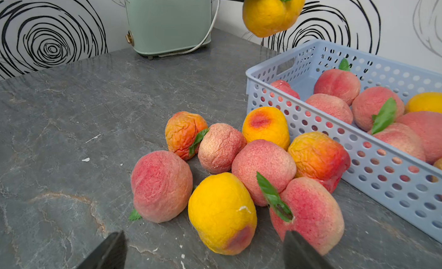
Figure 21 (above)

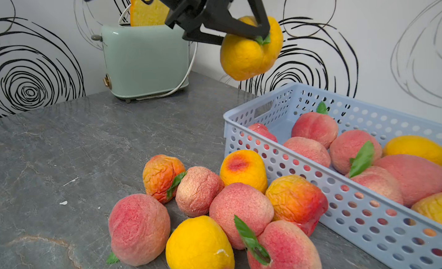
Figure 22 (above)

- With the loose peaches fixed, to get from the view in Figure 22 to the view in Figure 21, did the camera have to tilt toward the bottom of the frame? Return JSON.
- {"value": "yes"}
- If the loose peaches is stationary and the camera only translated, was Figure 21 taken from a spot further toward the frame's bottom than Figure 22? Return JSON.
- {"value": "yes"}
